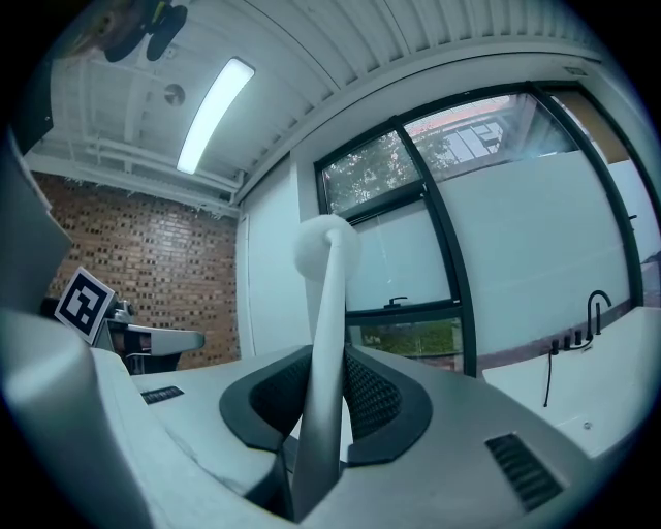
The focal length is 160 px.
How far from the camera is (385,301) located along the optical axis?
129.6 centimetres

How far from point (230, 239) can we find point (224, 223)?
0.365 metres

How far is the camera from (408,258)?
122.2 centimetres

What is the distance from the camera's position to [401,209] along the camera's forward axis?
1.292m

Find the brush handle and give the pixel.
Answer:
(324, 382)

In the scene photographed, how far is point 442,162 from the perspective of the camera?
1.123 metres

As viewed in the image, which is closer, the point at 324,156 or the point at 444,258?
the point at 444,258

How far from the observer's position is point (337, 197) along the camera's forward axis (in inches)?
70.06

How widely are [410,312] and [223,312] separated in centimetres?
294.1

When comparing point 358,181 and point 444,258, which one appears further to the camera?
point 358,181

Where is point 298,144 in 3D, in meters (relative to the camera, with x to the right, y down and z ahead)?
(-0.414, -1.711, 1.836)

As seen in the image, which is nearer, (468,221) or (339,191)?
(468,221)

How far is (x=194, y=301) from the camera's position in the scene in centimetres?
216.7

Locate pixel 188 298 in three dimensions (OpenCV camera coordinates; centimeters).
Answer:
(-236.2, 52.2, 209.7)

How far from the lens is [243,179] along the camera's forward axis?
2635mm

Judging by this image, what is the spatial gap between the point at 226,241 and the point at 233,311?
4.578ft

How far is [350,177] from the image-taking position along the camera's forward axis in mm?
1701

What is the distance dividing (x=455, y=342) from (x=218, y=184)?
4.050m
